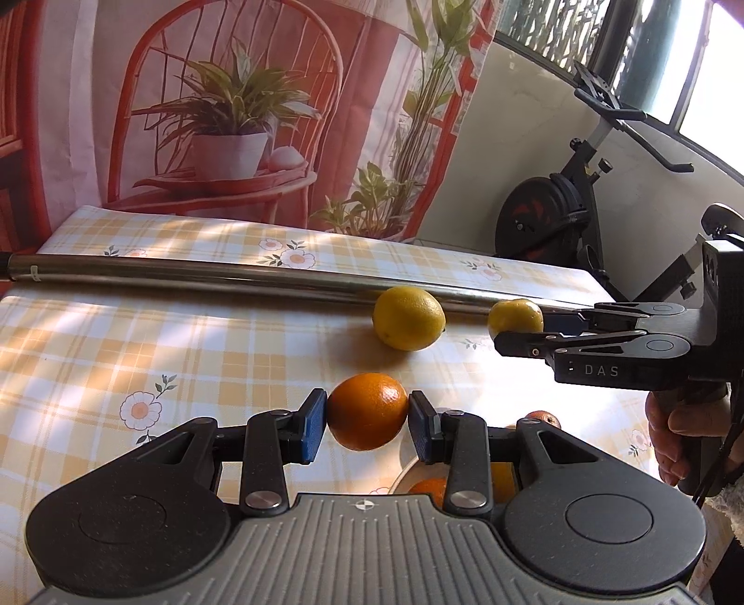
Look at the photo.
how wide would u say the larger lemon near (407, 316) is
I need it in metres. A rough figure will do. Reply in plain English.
To fit around the larger lemon near (407, 316), the fingers should spread 0.06 metres.

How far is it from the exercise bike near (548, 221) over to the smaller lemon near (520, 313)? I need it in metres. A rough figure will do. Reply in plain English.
The exercise bike near (548, 221) and the smaller lemon near (520, 313) sit about 1.13 metres from each other.

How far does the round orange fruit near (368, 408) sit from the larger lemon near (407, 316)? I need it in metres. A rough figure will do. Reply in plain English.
Between the larger lemon near (407, 316) and the round orange fruit near (368, 408), the distance is 0.15 metres.

